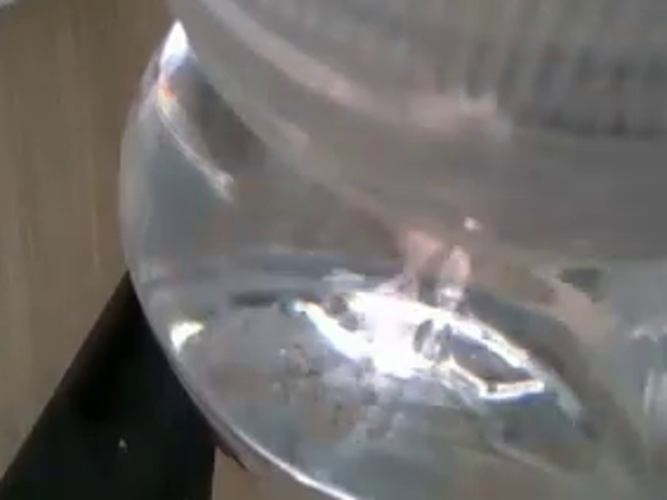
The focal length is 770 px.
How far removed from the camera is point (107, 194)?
1.333 feet

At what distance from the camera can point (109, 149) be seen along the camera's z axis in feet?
1.338

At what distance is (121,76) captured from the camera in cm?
41.4

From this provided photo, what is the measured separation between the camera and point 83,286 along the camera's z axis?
395mm

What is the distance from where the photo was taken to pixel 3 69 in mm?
360

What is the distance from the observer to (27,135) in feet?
1.214
